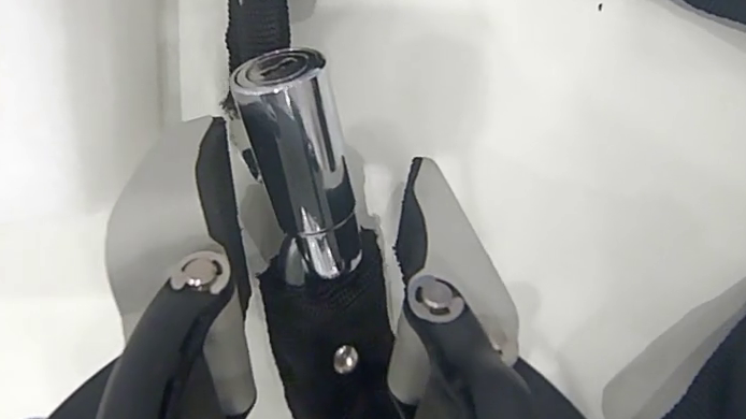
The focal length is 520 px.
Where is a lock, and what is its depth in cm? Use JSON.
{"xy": [290, 157], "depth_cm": 9.6}
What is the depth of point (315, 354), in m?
0.12
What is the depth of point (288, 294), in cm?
11.5
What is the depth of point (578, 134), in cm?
13.0
